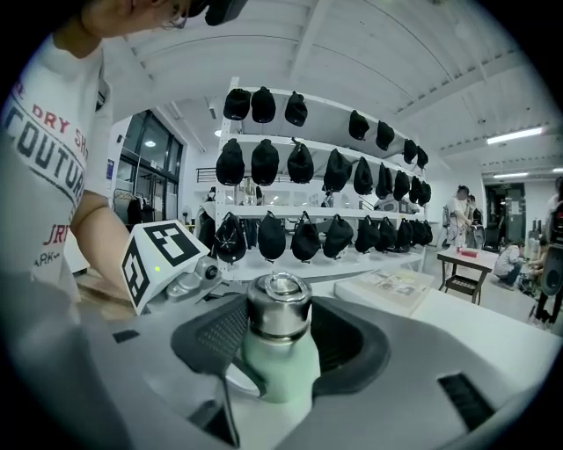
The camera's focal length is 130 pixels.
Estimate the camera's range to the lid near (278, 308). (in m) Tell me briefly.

Close to 0.091 m.

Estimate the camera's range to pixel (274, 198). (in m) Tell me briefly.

Close to 4.526 m.

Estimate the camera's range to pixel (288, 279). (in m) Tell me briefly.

Close to 0.109 m.

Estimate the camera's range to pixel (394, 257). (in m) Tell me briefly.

Close to 0.997 m.

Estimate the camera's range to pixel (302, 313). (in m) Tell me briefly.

Close to 0.095 m.

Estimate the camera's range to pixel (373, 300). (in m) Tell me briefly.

Close to 0.216 m.

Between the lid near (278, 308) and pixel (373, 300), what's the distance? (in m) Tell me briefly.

0.238 m or so.

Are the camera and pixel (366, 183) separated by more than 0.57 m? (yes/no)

Yes.

